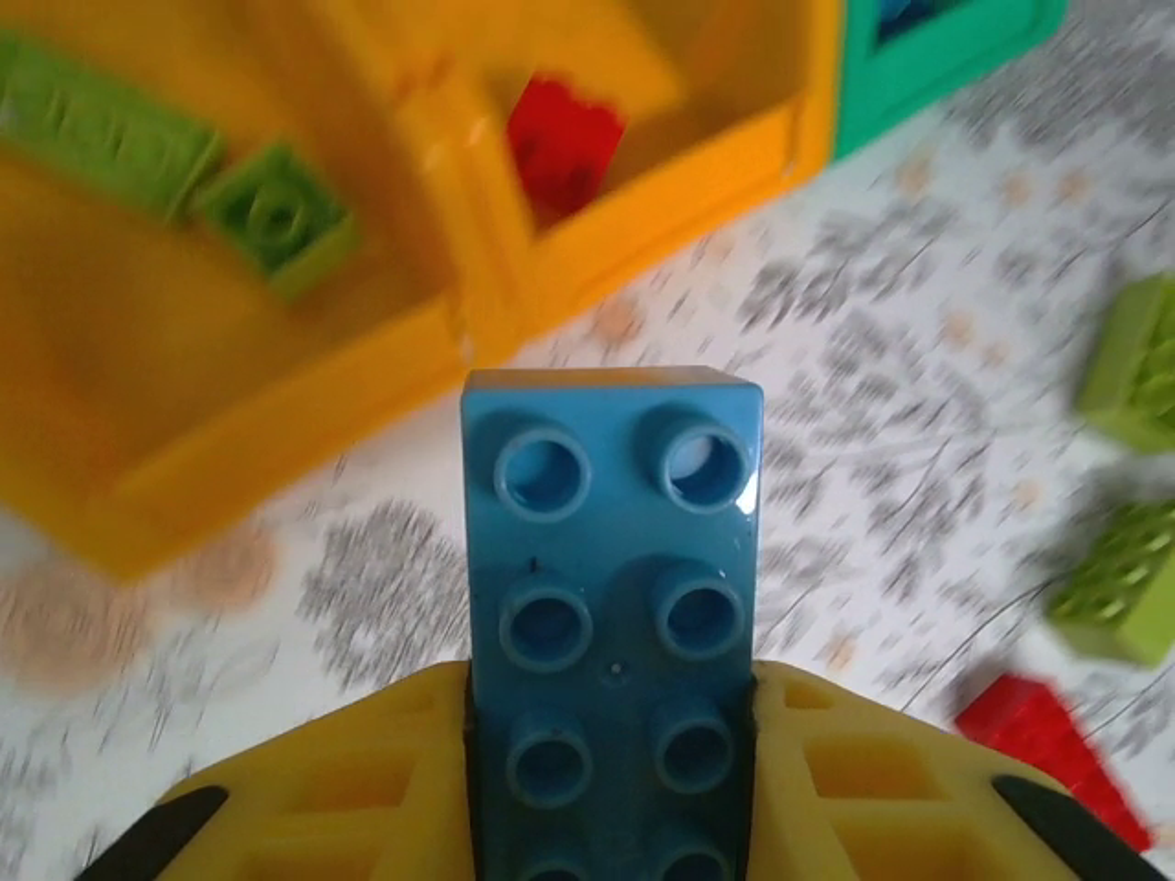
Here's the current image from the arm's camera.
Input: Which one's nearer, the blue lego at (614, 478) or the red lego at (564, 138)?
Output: The blue lego
